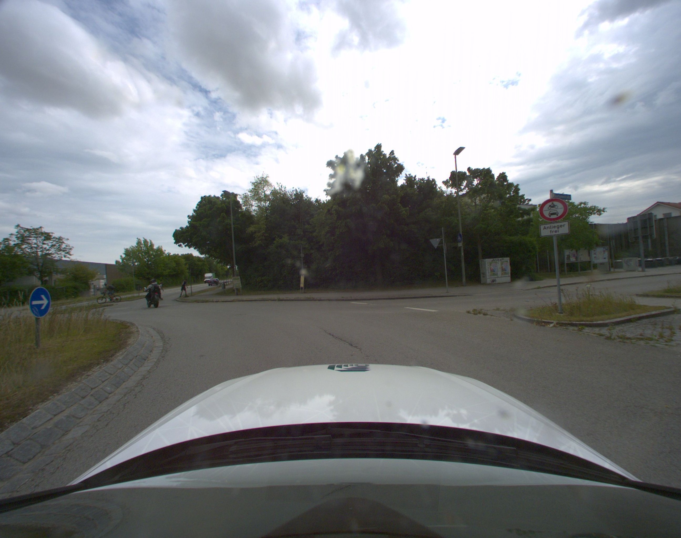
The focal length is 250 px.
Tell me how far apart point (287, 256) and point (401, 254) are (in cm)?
901

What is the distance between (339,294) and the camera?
1519cm

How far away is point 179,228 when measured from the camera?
22851mm

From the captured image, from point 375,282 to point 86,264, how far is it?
46583mm

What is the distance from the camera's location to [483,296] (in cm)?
1175

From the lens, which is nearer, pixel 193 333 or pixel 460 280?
pixel 193 333

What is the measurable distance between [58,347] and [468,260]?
63.8 feet

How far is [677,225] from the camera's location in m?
28.3

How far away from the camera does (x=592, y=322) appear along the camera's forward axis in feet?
18.3

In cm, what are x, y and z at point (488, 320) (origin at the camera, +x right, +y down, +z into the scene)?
(366, 133, 654)

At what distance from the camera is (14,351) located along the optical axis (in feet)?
11.8

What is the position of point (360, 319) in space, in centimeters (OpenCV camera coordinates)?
(46, 151, 759)

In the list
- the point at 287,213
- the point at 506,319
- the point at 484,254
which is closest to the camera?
the point at 506,319

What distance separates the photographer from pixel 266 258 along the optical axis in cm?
2489

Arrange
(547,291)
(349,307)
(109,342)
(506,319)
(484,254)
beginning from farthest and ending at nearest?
(484,254) → (547,291) → (349,307) → (506,319) → (109,342)

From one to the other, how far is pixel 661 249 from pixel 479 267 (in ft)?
96.6

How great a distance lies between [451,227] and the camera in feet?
58.1

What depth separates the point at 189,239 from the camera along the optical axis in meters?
21.9

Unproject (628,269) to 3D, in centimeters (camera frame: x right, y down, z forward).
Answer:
(2372, 15, 2136)

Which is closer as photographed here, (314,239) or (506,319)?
(506,319)

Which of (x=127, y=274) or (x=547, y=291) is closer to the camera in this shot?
(x=547, y=291)

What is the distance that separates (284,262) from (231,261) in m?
7.08

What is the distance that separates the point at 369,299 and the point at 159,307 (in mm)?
12937
